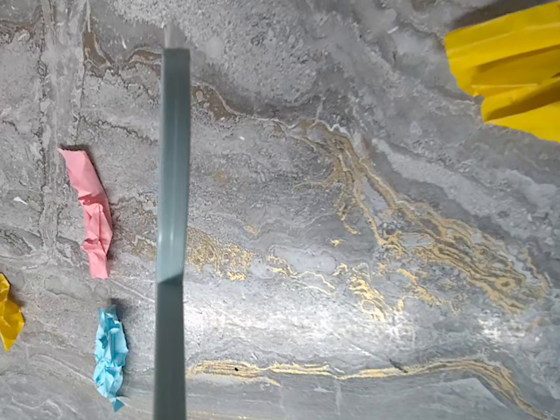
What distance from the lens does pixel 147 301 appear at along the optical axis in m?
0.330

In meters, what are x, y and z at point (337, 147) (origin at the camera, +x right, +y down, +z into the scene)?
(0.029, -0.033, 0.275)

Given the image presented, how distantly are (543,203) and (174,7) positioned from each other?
0.227 m

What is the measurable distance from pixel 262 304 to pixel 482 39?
181 millimetres

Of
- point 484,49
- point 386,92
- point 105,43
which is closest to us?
point 484,49

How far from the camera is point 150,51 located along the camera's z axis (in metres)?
0.288

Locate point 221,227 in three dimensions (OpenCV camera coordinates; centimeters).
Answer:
(-4.2, 1.2, 30.2)

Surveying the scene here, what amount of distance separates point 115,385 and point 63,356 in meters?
0.071

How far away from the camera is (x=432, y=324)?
28.4 centimetres

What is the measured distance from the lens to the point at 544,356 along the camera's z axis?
0.901 ft

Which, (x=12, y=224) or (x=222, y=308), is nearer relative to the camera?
(x=222, y=308)

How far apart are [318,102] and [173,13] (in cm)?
10.6

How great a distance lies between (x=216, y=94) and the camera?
0.284m

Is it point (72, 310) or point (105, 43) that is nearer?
point (105, 43)

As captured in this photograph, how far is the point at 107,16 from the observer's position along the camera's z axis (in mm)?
289

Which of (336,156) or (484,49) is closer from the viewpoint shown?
(484,49)

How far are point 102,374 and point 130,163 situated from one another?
17.2cm

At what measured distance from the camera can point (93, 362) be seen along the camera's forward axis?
0.358m

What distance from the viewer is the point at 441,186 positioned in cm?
26.9

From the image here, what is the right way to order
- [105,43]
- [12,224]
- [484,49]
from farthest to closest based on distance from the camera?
[12,224] → [105,43] → [484,49]

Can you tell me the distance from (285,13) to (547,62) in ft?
0.409

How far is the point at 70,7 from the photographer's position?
0.294 metres

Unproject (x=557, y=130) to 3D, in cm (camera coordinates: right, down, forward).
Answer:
(12.1, -3.2, 24.5)
